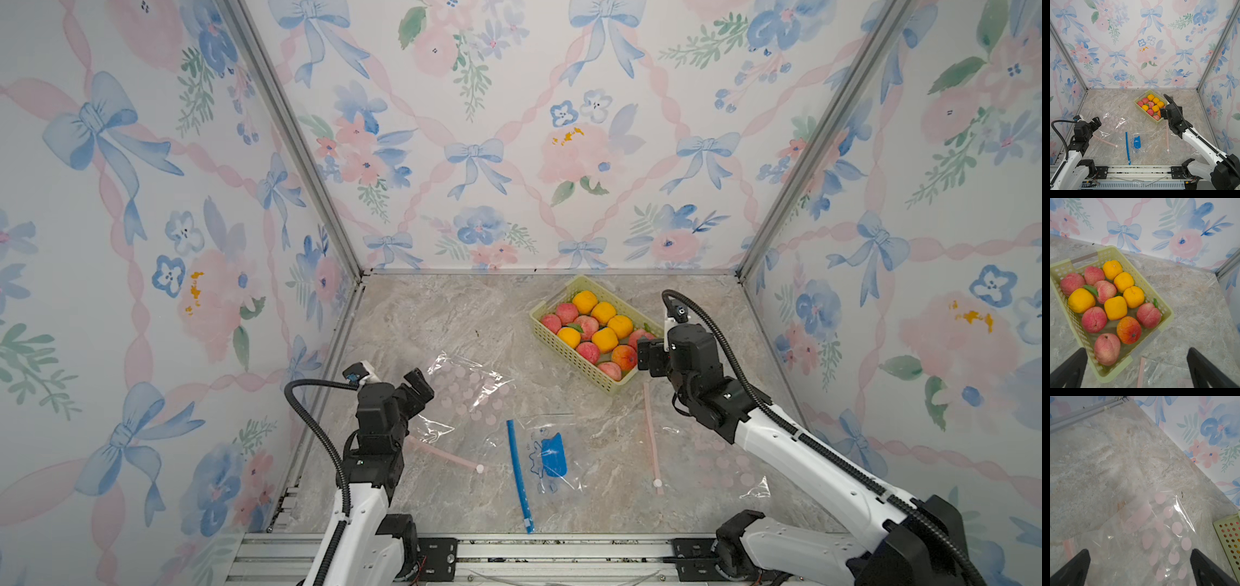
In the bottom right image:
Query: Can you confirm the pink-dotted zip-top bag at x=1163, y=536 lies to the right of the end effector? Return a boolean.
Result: true
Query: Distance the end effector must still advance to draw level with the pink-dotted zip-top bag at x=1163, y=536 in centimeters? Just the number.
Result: 11.7
